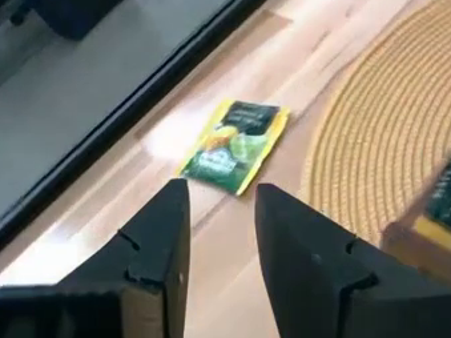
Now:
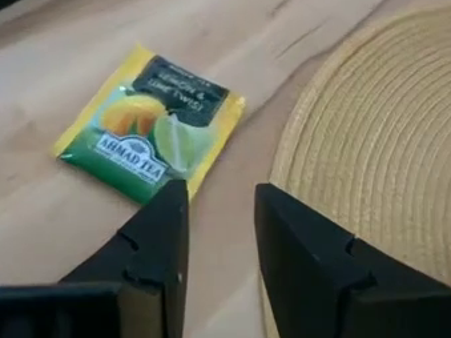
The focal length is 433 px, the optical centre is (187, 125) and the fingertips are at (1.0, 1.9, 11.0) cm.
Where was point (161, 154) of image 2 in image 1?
[234, 155]
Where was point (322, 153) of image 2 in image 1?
[344, 129]
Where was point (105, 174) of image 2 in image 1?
[203, 174]
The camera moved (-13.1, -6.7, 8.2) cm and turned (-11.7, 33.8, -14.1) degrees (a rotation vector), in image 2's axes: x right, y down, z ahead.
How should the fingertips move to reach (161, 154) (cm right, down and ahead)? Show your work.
Match in image 1: (234, 155)
Lens distortion: small
With the camera's turn undone = (234, 155) rotated by (11.7, -33.8, 14.1) degrees = (-36, 39)
Disparity in x = -36 - 161 = -197 px
Pixels from centre = -36 - 187 = -223 px
Depth = (focal length * move right - pixels from centre * move ahead) / disparity = (433 * (-13.1) - (-223) * 8.2) / (-197) = (-5672.3 - (-1828.6)) / (-197) = -3843.7 / (-197) = 19.5 cm
Right of the camera = (x - centre x) * depth / focal length = (161 - 187) * 19.5 / 433 = -1.2 cm
Down from the camera = (y - centre y) * depth / focal length = (154 - 125) * 19.5 / 433 = 1.3 cm
From the fingertips = (right, down, depth) - fingertips = (-1.2, 1.3, 19.5) - (1.0, 1.9, 11.0) = (-2.2, -0.6, 8.5) cm
Between the fingers? no
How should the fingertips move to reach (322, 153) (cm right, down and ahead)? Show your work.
Match in image 1: (344, 129)
Lens distortion: small
With the camera's turn undone = (344, 129) rotated by (11.7, -33.8, 14.1) degrees = (88, 45)
Disparity in x = 88 - 322 = -234 px
Pixels from centre = 88 - 187 = -99 px
Depth = (focal length * move right - pixels from centre * move ahead) / disparity = (433 * (-13.1) - (-99) * 8.2) / (-234) = (-5672.3 - (-811.8)) / (-234) = -4860.5 / (-234) = 20.8 cm
Right of the camera = (x - centre x) * depth / focal length = (322 - 187) * 20.8 / 433 = 6.5 cm
Down from the camera = (y - centre y) * depth / focal length = (153 - 125) * 20.8 / 433 = 1.3 cm
From the fingertips = (right, down, depth) - fingertips = (6.5, 1.3, 20.8) - (1.0, 1.9, 11.0) = (5.5, -0.6, 9.8) cm
Between the fingers? no
